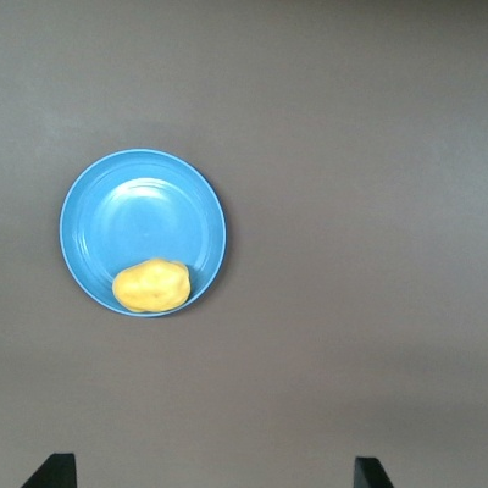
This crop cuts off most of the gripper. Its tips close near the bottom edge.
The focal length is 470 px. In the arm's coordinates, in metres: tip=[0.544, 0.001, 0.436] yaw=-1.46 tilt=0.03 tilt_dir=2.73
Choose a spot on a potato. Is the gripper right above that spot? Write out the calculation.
Potato: at (151, 286)
Going straight down, the gripper lands at: (243, 294)
Gap right in the image ≈ -0.105 m
Gap up in the image ≈ 0.017 m
Image right, in the arm's axes = (cos(yaw), sin(yaw)) = (cos(-1.46), sin(-1.46)) = (0.111, -0.994)
Image up, in the arm's axes = (-sin(yaw), cos(yaw)) = (0.994, 0.111)
Move = gap right × image right + gap up × image up = -0.105 × (0.111, -0.994) + 0.017 × (0.994, 0.111) = (0.005, 0.106) m
Target = tip + move = (0.544, 0.001) + (0.005, 0.106) = (0.549, 0.107) m
Length of the move = √(0.005² + 0.106²) = 0.106 m
Lined up (within 0.02 m)? 0.106 ≥ 0.02, so no
